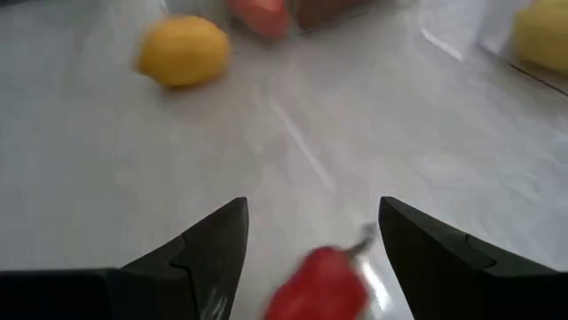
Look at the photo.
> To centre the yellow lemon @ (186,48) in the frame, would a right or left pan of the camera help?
Left.
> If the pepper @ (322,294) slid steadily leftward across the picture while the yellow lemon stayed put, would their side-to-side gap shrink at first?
Yes.
